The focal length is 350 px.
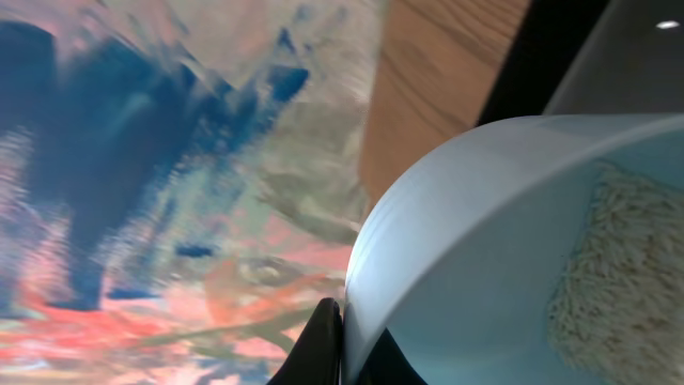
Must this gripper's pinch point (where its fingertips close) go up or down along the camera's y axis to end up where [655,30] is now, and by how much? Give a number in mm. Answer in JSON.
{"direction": "up", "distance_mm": 107}

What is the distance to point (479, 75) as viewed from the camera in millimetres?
270

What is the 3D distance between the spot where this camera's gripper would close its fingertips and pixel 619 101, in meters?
0.178

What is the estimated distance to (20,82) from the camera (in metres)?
0.362

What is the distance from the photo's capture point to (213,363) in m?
0.890

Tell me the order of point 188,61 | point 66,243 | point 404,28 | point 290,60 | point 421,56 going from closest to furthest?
point 421,56 → point 404,28 → point 188,61 → point 290,60 → point 66,243

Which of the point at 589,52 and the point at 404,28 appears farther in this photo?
the point at 404,28

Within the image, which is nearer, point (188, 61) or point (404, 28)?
point (404, 28)

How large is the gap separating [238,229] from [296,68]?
0.974 ft

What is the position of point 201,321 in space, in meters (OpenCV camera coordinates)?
(-0.311, 0.279, 0.750)

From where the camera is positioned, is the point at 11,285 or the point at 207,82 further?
the point at 11,285

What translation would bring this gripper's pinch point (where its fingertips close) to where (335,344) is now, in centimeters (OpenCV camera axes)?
(-0.1, -0.4, -2.7)

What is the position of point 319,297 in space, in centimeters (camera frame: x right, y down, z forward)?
(-6.1, 24.9, 82.5)

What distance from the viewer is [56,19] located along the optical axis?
1.101 feet

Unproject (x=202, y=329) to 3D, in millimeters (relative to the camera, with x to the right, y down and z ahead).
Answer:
(-318, 307, 774)

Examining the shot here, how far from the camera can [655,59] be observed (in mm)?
157

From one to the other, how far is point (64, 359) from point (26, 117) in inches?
22.46

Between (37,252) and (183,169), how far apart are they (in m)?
0.259

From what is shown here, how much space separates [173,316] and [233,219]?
0.297 m

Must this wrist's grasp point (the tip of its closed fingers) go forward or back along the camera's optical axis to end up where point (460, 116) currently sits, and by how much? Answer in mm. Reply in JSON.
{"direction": "forward", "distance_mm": 202}

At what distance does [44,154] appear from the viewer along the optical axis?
417 mm

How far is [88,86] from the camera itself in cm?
38.2

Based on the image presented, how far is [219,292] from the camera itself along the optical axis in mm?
699

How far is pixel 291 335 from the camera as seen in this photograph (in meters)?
0.912

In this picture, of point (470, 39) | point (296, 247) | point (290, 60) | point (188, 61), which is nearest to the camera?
point (470, 39)

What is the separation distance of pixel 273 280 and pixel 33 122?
47.3 centimetres

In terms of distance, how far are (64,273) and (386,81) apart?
1.899ft
